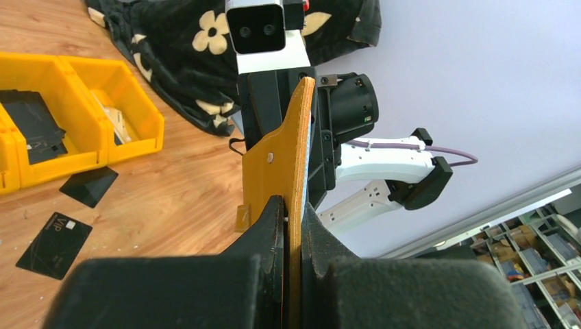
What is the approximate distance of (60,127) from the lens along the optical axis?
1.564 feet

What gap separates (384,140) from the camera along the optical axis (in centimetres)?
43.8

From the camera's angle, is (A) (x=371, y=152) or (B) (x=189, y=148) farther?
(B) (x=189, y=148)

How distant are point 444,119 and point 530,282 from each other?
4.775 metres

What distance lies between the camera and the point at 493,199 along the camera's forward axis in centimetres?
78.6

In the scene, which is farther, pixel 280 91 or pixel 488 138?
pixel 488 138

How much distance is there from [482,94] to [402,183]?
428mm

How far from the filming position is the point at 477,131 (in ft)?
2.500

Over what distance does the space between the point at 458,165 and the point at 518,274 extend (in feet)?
15.590

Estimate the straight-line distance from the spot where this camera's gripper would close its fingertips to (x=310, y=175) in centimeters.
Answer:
7.6

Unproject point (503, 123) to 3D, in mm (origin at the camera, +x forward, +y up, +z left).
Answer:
(736, 110, -524)

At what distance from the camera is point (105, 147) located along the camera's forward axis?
0.468 m

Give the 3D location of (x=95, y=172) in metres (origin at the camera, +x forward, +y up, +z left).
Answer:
(0.489, -0.008, 0.334)

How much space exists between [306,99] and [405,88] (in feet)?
2.487

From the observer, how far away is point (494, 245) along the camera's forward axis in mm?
4840

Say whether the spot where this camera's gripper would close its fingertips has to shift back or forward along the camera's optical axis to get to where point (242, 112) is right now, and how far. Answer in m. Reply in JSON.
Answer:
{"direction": "forward", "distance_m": 0.083}

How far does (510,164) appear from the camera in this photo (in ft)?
2.470

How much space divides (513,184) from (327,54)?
0.589 m

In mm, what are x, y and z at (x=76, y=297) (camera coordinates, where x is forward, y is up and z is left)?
(31, -14, 23)

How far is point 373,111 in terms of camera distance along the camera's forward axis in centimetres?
30.7

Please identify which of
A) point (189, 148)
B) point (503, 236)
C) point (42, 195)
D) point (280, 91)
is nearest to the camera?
point (280, 91)

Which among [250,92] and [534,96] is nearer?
[250,92]

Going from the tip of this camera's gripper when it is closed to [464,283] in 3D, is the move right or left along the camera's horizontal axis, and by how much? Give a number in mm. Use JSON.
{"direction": "right", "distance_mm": 19}

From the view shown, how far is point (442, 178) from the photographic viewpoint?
18.04 inches

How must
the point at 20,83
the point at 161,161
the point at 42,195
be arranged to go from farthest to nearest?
the point at 161,161 → the point at 20,83 → the point at 42,195

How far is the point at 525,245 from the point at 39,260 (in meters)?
5.791

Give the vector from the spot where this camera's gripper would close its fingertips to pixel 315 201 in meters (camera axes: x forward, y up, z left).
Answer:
(0.084, -0.008, -0.016)
